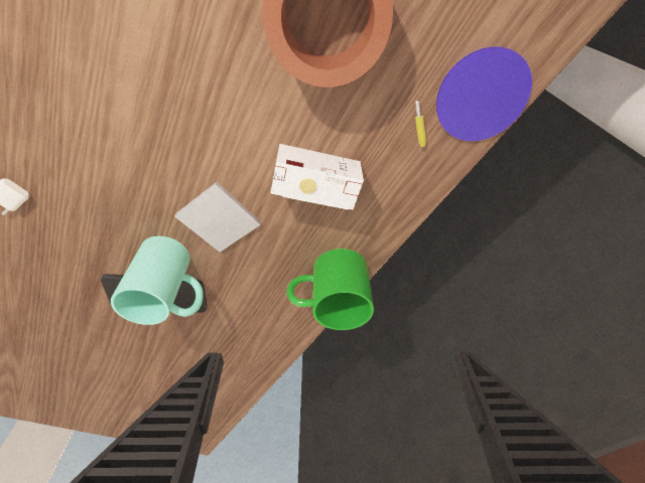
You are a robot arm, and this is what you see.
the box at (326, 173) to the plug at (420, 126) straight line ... 11.5 centimeters.
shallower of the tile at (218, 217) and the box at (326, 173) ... The box.
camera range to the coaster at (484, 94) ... 38.1 centimeters.
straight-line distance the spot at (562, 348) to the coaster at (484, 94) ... 39.8 centimeters.
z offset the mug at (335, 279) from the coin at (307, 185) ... 7.8 centimeters.
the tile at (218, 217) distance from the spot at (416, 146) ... 26.1 centimeters.
